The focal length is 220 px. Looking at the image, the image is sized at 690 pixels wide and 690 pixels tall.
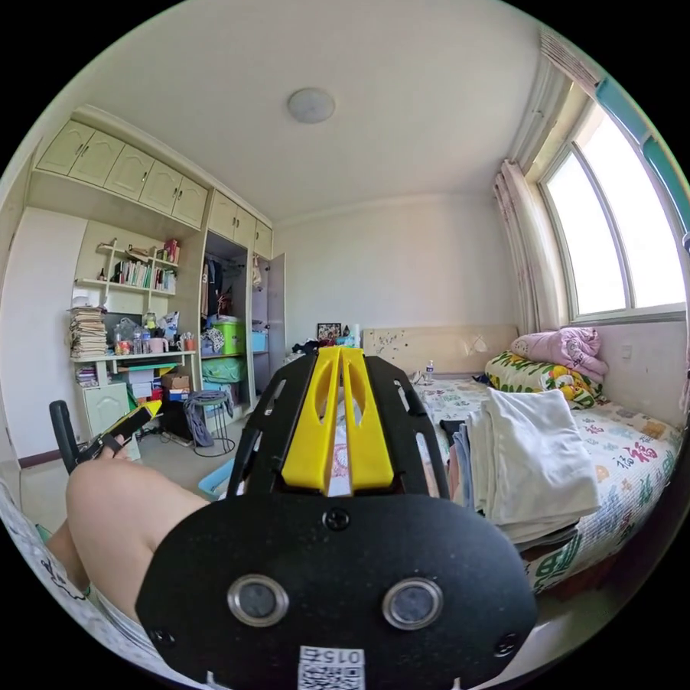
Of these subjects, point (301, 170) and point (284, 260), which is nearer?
point (301, 170)

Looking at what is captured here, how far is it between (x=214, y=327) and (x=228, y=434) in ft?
6.99

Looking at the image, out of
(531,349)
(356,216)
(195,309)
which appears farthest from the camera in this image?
(356,216)

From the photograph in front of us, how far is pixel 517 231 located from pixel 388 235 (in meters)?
2.70

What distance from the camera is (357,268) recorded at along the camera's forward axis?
15.411 feet

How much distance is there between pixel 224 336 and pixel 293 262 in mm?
2504

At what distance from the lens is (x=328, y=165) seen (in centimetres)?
333.8

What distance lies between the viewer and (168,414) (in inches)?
120.74

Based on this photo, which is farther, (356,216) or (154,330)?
(356,216)

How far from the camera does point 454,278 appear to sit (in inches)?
162.43

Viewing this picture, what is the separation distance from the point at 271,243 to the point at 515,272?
5804mm

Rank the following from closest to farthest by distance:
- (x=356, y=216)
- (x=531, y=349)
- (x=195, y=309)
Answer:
1. (x=531, y=349)
2. (x=195, y=309)
3. (x=356, y=216)

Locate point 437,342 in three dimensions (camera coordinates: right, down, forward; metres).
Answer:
(1.906, -0.065, 4.238)

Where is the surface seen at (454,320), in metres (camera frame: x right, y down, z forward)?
(2.266, -0.528, 4.158)

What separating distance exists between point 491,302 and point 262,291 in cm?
548.0

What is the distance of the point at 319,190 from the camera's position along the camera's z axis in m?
4.12

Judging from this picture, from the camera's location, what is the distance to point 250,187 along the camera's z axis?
3.68 metres

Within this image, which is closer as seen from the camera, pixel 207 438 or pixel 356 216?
pixel 207 438

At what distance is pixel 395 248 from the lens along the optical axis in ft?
14.58

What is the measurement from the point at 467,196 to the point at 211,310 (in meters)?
6.04

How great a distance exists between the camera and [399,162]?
10.453ft

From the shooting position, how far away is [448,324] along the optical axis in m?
4.19

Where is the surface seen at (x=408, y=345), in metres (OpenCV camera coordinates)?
(1.331, 0.002, 4.387)
